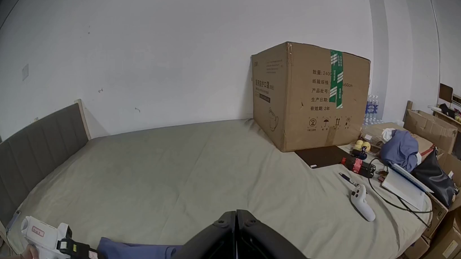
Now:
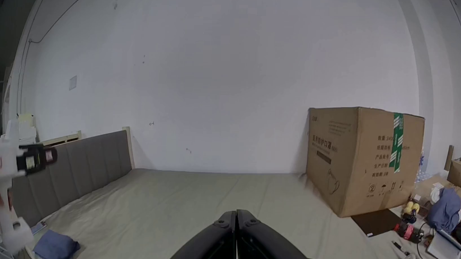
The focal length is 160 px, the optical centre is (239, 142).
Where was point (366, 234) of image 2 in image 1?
[309, 165]
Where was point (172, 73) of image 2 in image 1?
[116, 37]
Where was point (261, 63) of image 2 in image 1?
[201, 15]
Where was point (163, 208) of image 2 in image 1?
[115, 164]
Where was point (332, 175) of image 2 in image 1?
[272, 113]
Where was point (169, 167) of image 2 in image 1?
[122, 131]
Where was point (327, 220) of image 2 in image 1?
[268, 155]
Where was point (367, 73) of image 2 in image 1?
[314, 23]
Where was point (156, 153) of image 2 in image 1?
[108, 119]
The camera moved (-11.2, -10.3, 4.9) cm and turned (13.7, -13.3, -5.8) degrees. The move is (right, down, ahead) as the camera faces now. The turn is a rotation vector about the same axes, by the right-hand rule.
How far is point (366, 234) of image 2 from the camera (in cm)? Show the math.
In image 1: (309, 165)
Lens distortion: too large to triangulate
Depth by eye ≈ 44.2 cm
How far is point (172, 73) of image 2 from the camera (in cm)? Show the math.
In image 1: (116, 37)
Lens distortion: too large to triangulate
Depth by eye ≈ 111.3 cm
